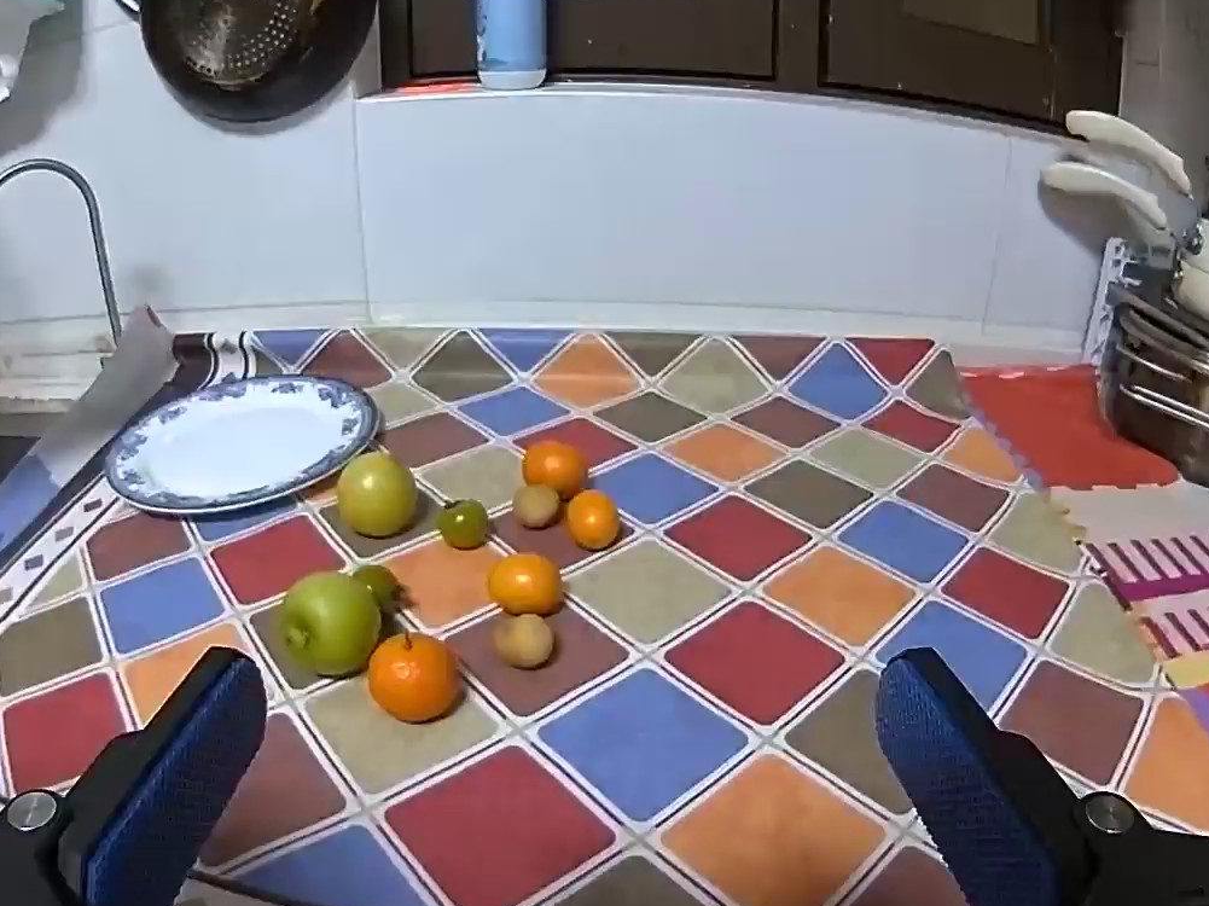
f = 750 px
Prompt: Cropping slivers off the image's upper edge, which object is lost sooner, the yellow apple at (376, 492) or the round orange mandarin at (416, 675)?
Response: the yellow apple

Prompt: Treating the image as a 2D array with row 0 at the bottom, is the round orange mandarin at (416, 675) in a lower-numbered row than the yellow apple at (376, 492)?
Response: yes

